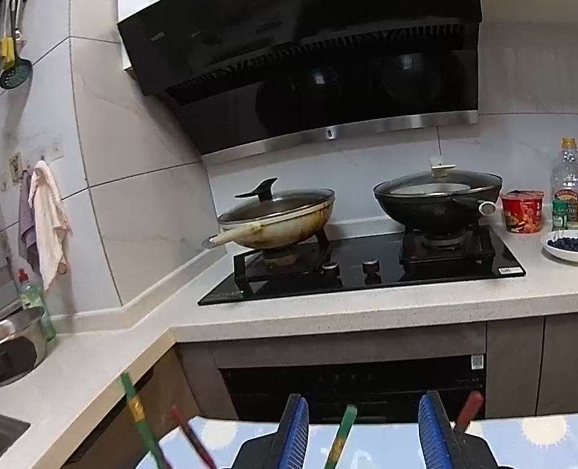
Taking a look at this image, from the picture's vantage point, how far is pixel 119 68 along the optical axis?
95.2 cm

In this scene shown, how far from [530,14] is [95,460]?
1.499 m

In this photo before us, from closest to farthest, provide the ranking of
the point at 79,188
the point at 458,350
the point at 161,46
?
the point at 458,350, the point at 79,188, the point at 161,46

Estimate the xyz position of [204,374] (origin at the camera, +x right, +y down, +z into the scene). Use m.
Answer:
(-0.209, 0.319, 0.870)

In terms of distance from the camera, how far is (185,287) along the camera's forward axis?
1.124 metres

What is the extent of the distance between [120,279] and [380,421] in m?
0.707

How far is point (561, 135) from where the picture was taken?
995 mm

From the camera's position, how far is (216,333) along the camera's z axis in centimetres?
81.4

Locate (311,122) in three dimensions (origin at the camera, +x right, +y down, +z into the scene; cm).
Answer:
(5.8, -34.2, 115.9)

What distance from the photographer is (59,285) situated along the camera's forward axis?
0.954 m

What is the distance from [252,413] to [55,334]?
64.5 cm

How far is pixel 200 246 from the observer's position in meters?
1.290

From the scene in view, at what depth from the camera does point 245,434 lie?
491 millimetres

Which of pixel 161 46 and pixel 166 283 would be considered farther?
pixel 166 283

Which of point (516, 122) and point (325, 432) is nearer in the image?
point (325, 432)

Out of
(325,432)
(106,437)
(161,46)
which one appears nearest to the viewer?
(325,432)

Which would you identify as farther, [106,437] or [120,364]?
[120,364]

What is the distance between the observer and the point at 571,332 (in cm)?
59.3

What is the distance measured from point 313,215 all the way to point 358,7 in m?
0.523

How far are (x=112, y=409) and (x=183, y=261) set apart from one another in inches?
23.69

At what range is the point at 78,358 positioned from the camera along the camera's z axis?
0.790 m

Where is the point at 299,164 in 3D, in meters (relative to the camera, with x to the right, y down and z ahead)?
(0.029, -0.230, 1.283)

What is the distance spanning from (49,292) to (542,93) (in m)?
1.582
